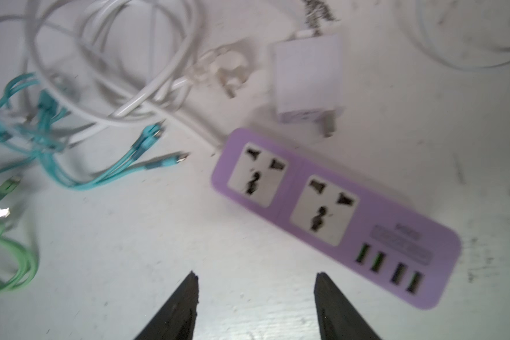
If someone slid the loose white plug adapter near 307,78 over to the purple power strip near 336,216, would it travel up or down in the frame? down
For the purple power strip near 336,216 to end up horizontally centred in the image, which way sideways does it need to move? left
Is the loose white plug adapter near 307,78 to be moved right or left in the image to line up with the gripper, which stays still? left
